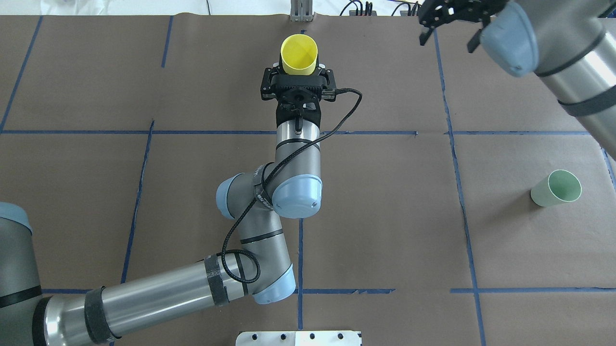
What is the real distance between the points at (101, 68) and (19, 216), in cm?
63.0
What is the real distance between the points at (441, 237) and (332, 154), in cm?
33.5
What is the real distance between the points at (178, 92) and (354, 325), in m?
0.752
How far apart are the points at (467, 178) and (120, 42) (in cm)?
104.6
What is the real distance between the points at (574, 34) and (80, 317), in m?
0.697
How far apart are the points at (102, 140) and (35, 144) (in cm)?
17.0
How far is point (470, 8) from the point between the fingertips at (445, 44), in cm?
9.3
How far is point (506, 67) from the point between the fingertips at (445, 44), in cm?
21.9
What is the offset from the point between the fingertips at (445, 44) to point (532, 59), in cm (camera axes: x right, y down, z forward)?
0.7, 10.1, -22.3
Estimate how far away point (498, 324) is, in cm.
73.5
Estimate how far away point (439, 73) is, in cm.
97.3
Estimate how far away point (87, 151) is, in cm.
86.8
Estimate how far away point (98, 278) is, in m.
0.764
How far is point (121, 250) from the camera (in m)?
0.785
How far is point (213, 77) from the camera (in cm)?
95.8
